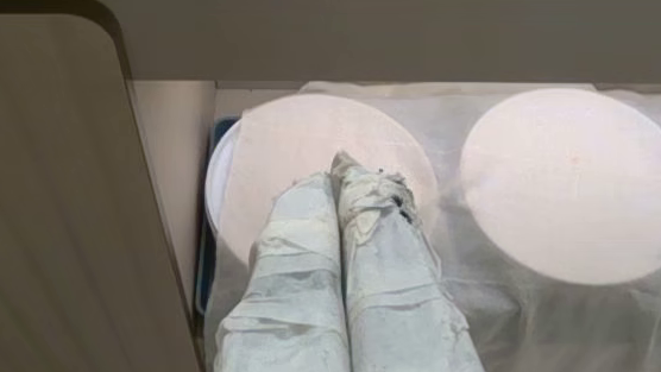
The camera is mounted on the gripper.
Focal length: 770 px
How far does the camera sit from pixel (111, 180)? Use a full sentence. From the lens, pixel (111, 180) is about 51.7 cm away.
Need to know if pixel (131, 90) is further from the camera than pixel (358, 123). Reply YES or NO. NO.
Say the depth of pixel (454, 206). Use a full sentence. From the viewpoint of this photo, pixel (454, 206) is 79.1 cm away.
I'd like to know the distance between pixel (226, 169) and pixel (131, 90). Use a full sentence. The segment joining pixel (226, 169) and pixel (131, 90) has a length of 34.6 cm.
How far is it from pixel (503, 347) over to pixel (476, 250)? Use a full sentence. The segment joining pixel (503, 347) and pixel (476, 250) has a length of 10.6 cm.
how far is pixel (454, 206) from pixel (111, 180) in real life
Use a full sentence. Measured point to point, pixel (111, 180) and pixel (454, 206) are 39.1 cm apart.
